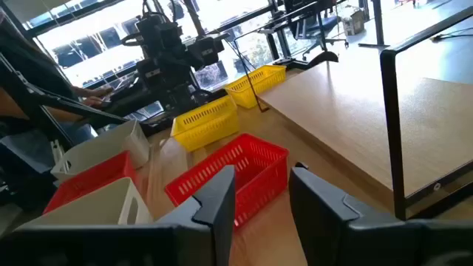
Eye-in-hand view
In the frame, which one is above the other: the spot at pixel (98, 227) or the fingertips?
the fingertips
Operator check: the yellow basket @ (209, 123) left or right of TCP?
left
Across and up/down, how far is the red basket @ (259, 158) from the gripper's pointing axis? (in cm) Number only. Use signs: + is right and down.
(1.8, 10.9)
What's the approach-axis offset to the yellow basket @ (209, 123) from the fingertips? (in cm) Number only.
39.9
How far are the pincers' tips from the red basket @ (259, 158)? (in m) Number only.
0.261
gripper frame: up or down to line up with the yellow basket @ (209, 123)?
down
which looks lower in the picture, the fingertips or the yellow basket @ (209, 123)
the fingertips
